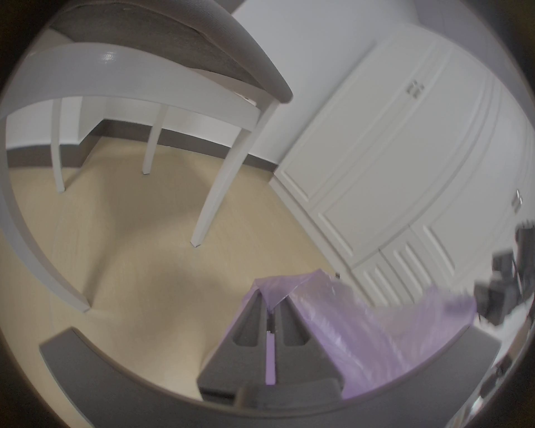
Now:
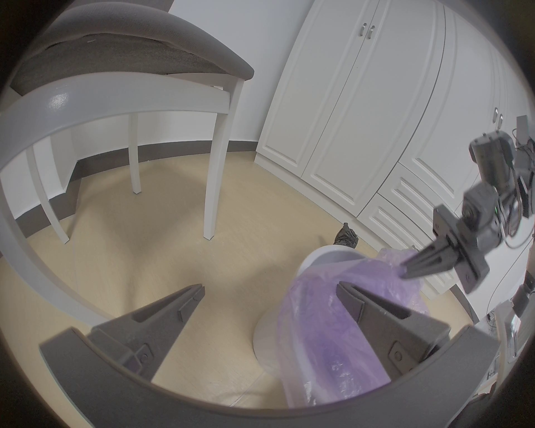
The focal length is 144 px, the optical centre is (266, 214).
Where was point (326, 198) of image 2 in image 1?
[326, 241]
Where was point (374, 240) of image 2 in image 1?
[361, 295]
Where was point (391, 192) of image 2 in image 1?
[392, 254]
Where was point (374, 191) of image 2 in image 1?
[376, 248]
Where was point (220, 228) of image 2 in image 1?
[210, 239]
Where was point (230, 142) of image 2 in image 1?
[249, 157]
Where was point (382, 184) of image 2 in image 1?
[385, 243]
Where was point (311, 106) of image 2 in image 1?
[339, 147]
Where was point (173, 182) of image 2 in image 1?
[183, 176]
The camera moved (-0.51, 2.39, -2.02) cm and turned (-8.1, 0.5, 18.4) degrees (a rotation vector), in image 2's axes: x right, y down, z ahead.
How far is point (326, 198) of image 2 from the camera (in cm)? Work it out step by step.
Match in image 1: (326, 241)
Lens distortion: small
Without the rotation = (326, 241) rotated by (8.1, -0.5, -18.4) degrees = (326, 201)
Parallax in y = 201 - 198 = 3 px, too small to triangulate
Estimated depth ~ 80.7 cm
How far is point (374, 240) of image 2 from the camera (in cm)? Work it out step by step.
Match in image 1: (361, 295)
Lens distortion: too large to triangulate
Estimated depth ~ 69.4 cm
